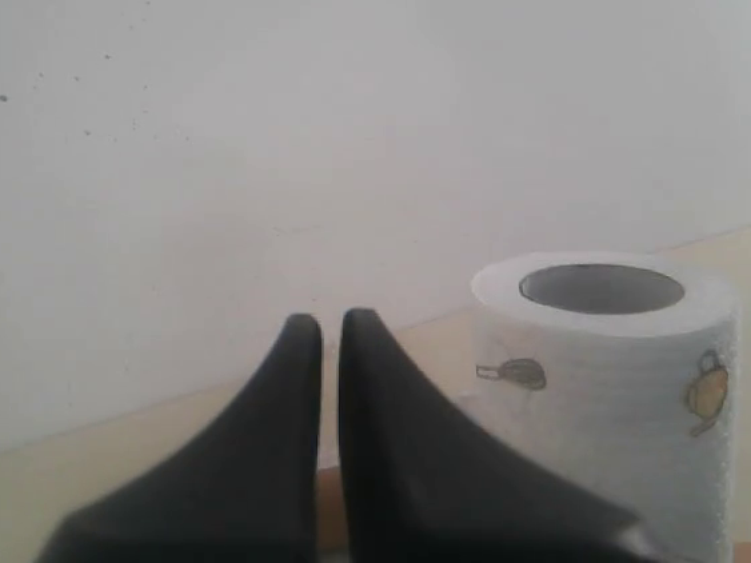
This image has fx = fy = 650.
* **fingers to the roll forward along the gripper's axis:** 60 mm.
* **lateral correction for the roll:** Right.
